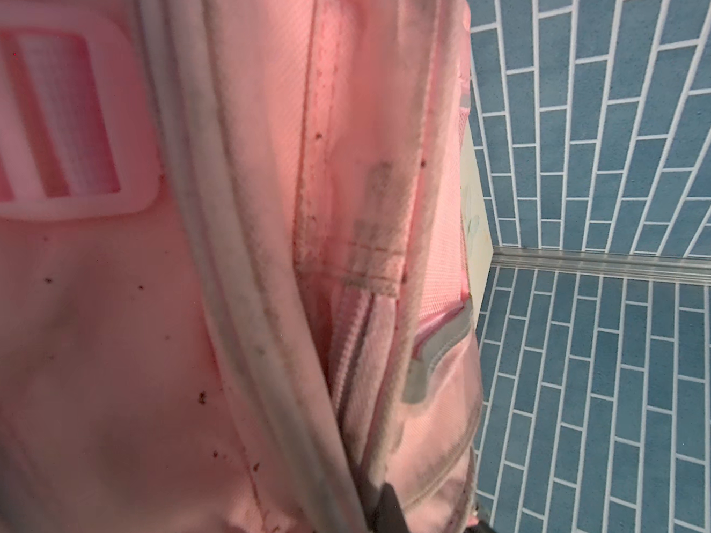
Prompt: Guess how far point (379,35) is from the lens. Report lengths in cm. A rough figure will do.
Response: About 8 cm from the camera.

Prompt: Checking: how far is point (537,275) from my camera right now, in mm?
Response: 822 mm or so.

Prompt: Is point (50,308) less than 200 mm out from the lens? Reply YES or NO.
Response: YES

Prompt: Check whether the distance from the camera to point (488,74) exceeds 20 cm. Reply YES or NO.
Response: YES

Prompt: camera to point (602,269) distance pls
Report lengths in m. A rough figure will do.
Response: Approximately 0.76 m.

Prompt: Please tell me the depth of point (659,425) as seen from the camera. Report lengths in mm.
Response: 603 mm or so.

